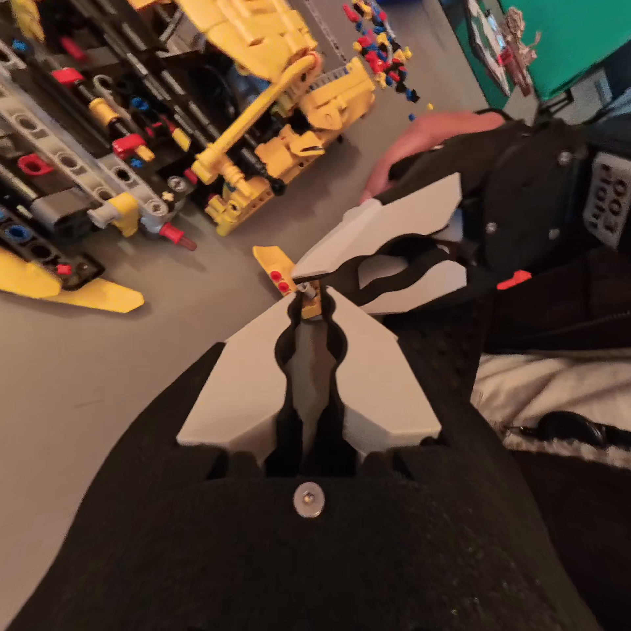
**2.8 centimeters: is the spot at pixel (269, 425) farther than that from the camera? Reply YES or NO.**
YES

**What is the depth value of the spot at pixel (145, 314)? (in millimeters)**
about 124 millimeters

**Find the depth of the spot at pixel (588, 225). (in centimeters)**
about 14.0 centimeters

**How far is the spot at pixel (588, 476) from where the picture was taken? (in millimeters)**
about 164 millimeters

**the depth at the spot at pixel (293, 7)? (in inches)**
about 7.0 inches

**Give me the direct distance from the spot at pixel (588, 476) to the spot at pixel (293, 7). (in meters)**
about 0.357 meters

